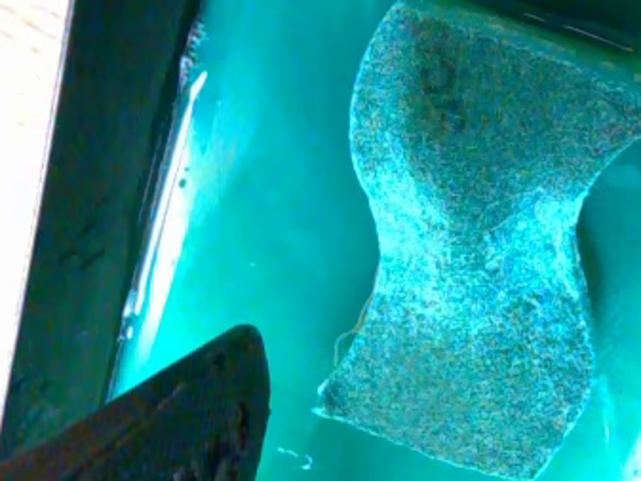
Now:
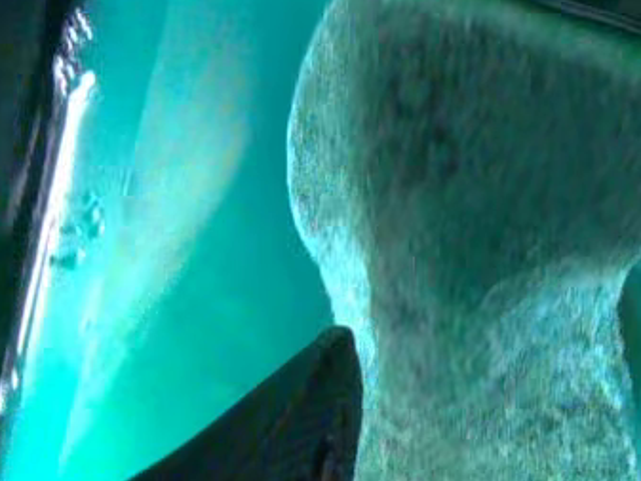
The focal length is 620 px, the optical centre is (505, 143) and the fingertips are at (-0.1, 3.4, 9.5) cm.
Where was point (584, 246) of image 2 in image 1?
[549, 179]
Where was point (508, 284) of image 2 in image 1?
[499, 204]
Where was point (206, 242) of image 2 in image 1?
[280, 175]
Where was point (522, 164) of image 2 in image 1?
[506, 124]
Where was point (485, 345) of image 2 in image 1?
[483, 246]
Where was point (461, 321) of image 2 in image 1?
[467, 229]
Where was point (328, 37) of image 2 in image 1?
[381, 41]
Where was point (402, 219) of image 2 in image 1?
[428, 161]
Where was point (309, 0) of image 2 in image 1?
[360, 14]
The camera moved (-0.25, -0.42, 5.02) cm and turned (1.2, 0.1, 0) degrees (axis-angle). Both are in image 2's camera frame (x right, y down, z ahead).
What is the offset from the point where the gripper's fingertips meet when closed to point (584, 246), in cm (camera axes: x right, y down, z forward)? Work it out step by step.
Same point in image 1: (549, 179)
Lens distortion: small
Corrected for the turn = (549, 179) rotated by (-1.2, -0.1, 0) degrees = (548, 192)
Disparity in y = 192 - 246 = -54 px
Pixels from centre = 192 - 143 = 49 px
Depth = (focal length · move down - pixels from centre · move ahead) / disparity = (620 · (-0.42) - 49 · 5.02) / (-54) = (-260.4 - 245.98) / (-54) = -506.38 / (-54) = 9.4 cm
Right of the camera = (x - centre x) · depth / focal length = (584 - 505) · 9.4 / 620 = 1.2 cm
Down from the camera = (y - centre y) · depth / focal length = (246 - 143) · 9.4 / 620 = 1.6 cm
Offset = (right, down, depth) - fingertips = (1.2, 1.6, 9.4) - (-0.1, 3.4, 9.5) = (1.3, -1.8, -0.1) cm
Between the fingers? maybe
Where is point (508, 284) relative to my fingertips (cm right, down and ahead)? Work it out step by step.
Same point in image 1: (499, 204)
Lens distortion: small
Corrected for the turn = (499, 204) rotated by (-1.2, -0.1, 0) degrees = (498, 217)
Disparity in y = 217 - 284 = -67 px
Pixels from centre = 217 - 143 = 74 px
Depth = (focal length · move down - pixels from centre · move ahead) / disparity = (620 · (-0.42) - 74 · 5.02) / (-67) = (-260.4 - 371.48) / (-67) = -631.88 / (-67) = 9.4 cm
Right of the camera = (x - centre x) · depth / focal length = (508 - 505) · 9.4 / 620 = 0.0 cm
Down from the camera = (y - centre y) · depth / focal length = (284 - 143) · 9.4 / 620 = 2.1 cm
Offset = (right, down, depth) - fingertips = (0.0, 2.1, 9.4) - (-0.1, 3.4, 9.5) = (0.1, -1.3, -0.1) cm
Between the fingers? maybe
